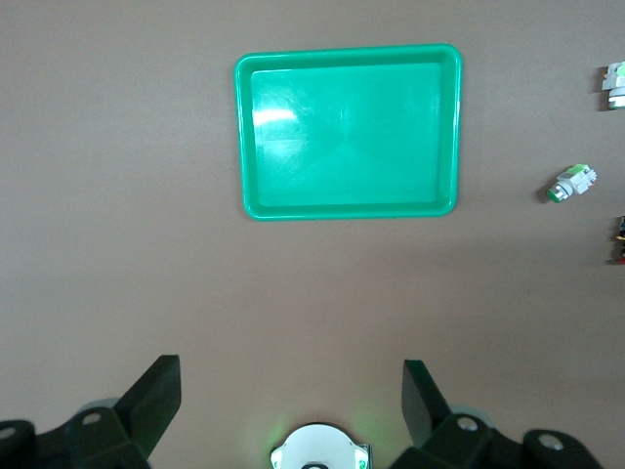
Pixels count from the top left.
1. What's the distance to the green button @ (571, 185) from the camera position? I need it in inches. Tell me briefly.
Approximately 22.4 in.
2. From this vantage point, how far off is the green tray @ (347, 132)? I need it in inches. Tell me briefly.
Somewhere near 23.5 in.
3. From this vantage point, how far off is the spot at pixel (346, 427)? I need it in inches. Answer in a sentence.
The depth is 28.4 in.
